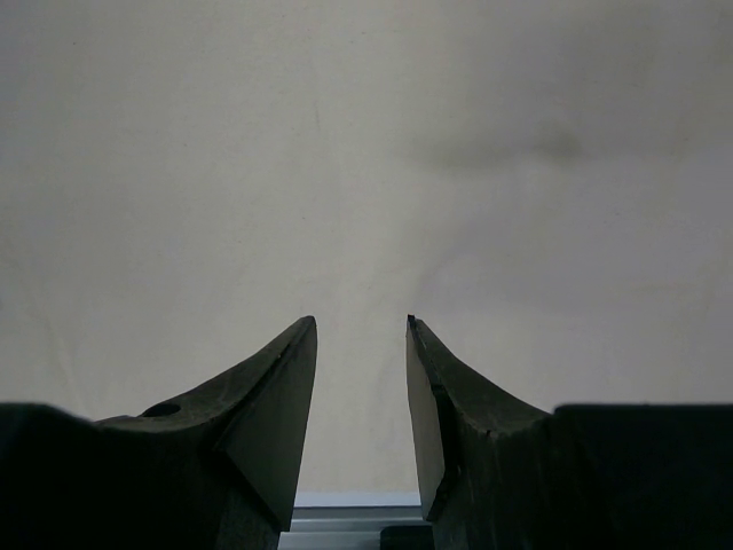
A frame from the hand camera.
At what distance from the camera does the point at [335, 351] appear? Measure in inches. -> about 11.7 in
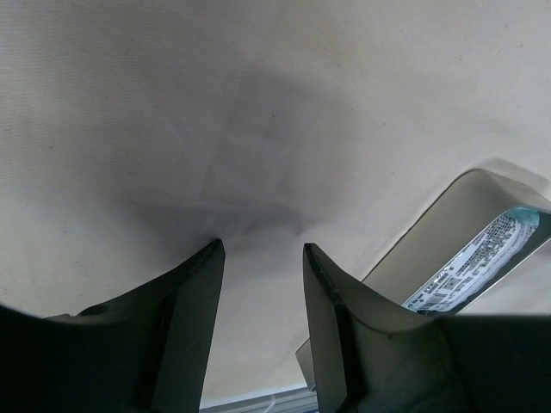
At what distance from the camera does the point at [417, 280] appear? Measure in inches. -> about 7.5 in
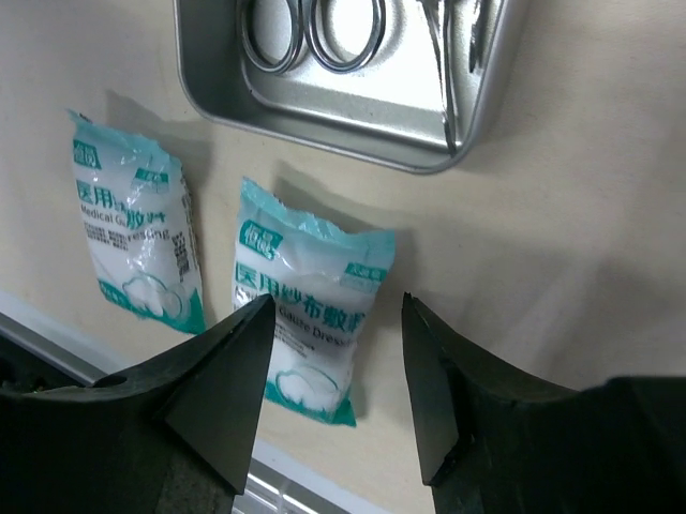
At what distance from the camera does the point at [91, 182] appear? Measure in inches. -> about 6.7 in
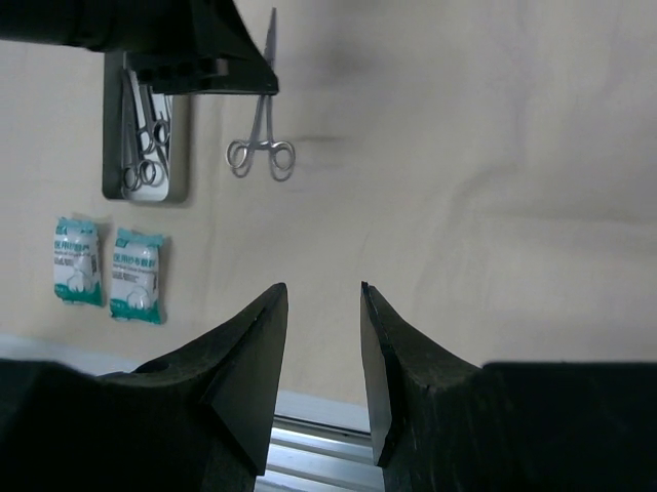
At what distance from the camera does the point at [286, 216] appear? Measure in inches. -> about 15.8 in
